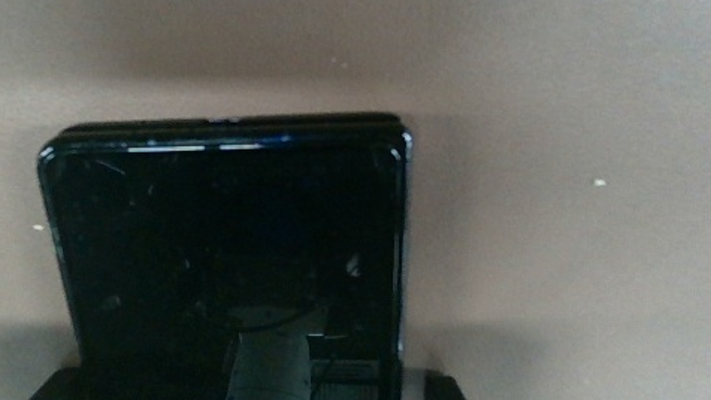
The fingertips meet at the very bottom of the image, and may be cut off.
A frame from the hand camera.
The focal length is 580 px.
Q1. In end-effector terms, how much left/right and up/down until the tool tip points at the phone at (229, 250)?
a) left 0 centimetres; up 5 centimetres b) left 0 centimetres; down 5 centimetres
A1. a)

